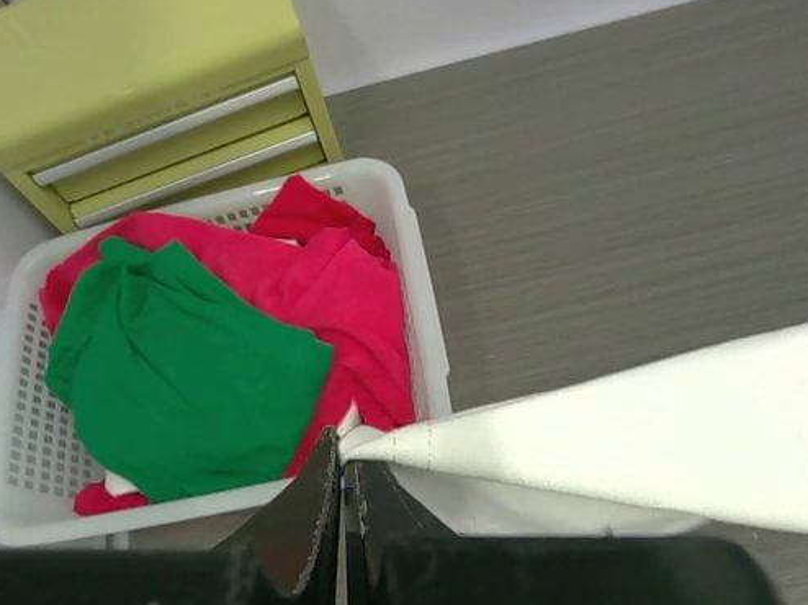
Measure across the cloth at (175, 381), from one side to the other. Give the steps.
Real size: about 16.9 cm
Edges: (114, 471), (235, 294)
Apparent size = sqrt((235 - 114)^2 + (471 - 294)^2) = 214 px
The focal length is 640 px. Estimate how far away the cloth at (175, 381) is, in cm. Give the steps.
Depth = focal length * real size / apparent size = 640 * 16.9 / 214 = 50.5 cm
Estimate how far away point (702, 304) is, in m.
0.52
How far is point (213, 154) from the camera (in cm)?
58.0
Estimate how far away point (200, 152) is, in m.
0.58
